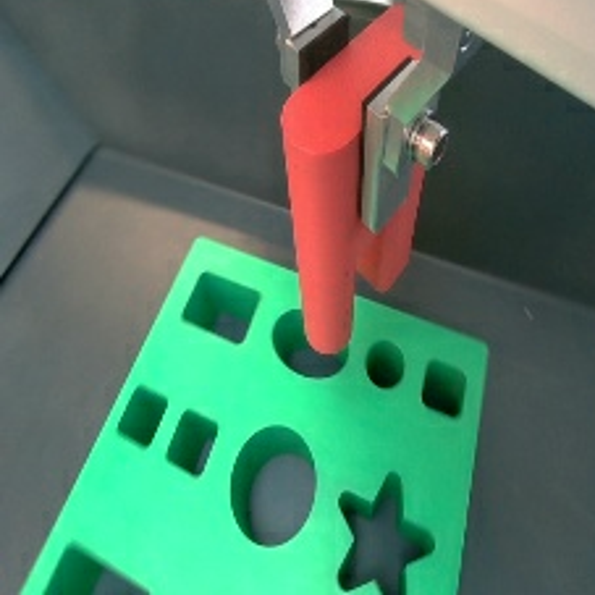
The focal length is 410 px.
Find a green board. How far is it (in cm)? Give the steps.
Location: (224, 386)
Edges: (111, 414), (460, 544)
Span in the image = sqrt((460 - 111)^2 + (544 - 414)^2) = 372 px
Actual span: about 23.1 cm
Distance = focal length * actual span / span in the image = 410 * 23.1 / 372 = 25.5 cm
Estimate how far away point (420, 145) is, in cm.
11.0
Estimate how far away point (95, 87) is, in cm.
41.9
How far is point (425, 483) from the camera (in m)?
0.246
